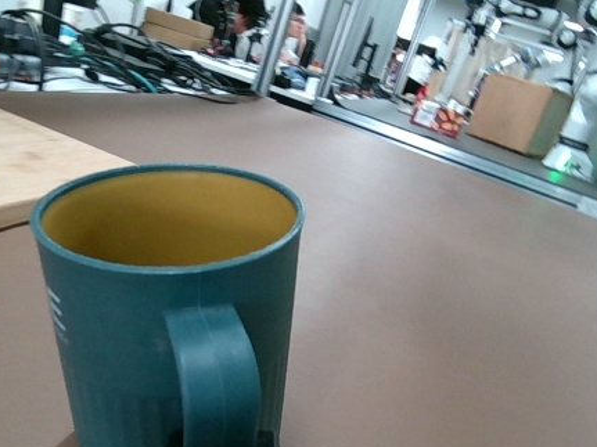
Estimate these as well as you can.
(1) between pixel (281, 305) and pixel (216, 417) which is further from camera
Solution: pixel (281, 305)
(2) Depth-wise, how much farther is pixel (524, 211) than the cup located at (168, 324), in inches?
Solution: 38.0
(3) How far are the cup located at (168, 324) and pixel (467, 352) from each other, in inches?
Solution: 11.9
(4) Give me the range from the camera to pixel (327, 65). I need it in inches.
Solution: 81.5
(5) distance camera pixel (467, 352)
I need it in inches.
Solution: 15.0
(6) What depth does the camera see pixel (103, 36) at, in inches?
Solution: 47.1
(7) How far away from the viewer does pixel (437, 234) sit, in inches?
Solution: 27.0
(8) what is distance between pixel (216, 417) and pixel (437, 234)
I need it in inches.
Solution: 23.6
